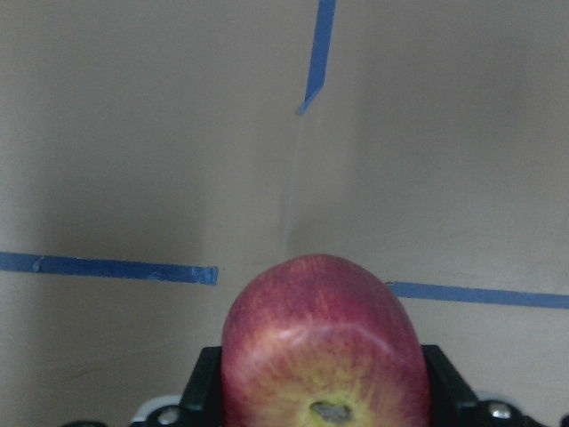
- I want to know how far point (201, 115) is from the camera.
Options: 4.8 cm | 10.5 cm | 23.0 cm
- 23.0 cm
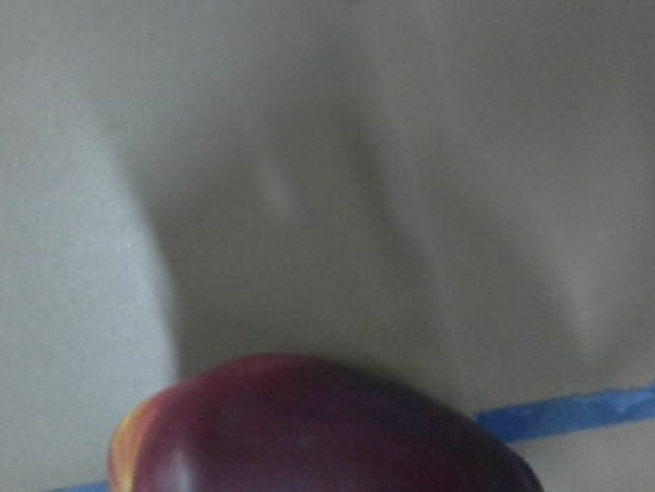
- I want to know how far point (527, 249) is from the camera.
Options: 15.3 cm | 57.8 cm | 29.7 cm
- 15.3 cm
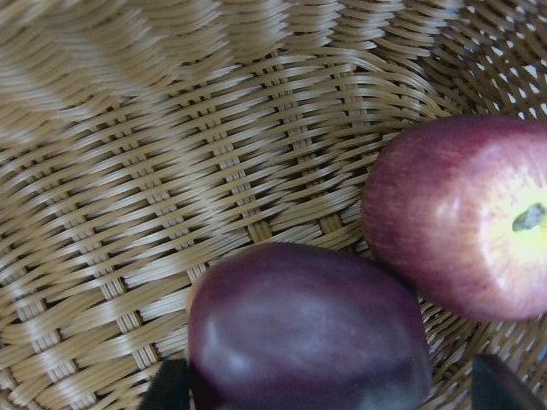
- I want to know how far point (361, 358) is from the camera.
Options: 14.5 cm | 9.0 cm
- 14.5 cm
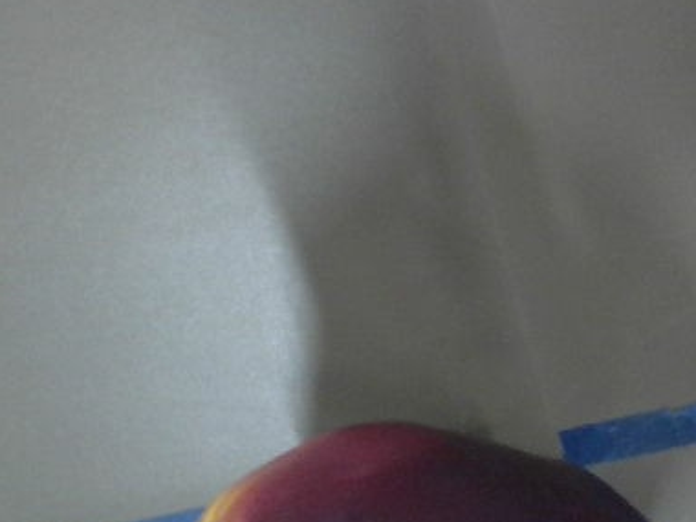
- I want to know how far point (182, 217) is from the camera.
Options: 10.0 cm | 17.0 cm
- 17.0 cm
